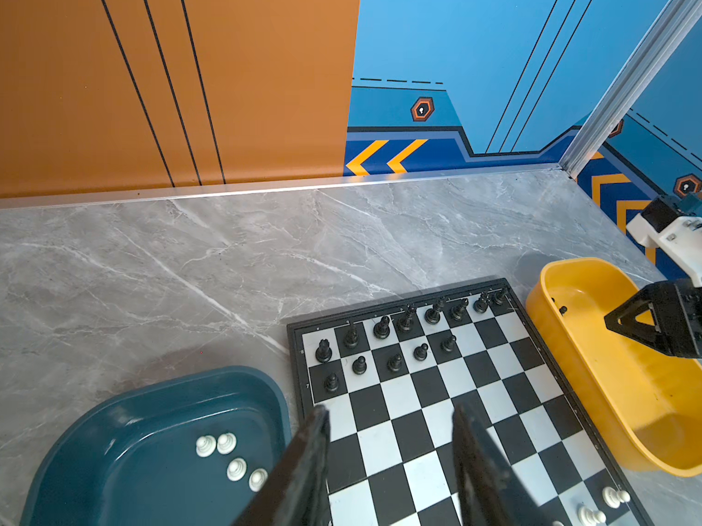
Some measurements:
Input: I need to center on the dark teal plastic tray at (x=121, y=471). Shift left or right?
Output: For the dark teal plastic tray, it's left.
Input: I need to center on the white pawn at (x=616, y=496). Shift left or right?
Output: For the white pawn at (x=616, y=496), it's right.
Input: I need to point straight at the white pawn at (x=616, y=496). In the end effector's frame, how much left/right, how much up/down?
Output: Shift 23 centimeters right and 26 centimeters down.
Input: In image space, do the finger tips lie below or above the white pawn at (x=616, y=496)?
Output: In the image, the finger tips are above the white pawn at (x=616, y=496).
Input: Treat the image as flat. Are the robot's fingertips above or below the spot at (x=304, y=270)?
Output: In the image, the robot's fingertips are below the spot at (x=304, y=270).
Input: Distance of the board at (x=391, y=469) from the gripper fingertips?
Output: Looks like 25 centimeters.
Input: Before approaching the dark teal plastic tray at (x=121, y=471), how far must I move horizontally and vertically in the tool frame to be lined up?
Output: It's 23 centimeters left and 19 centimeters down.
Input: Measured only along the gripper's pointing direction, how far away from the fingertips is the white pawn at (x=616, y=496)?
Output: Looks like 11 centimeters.
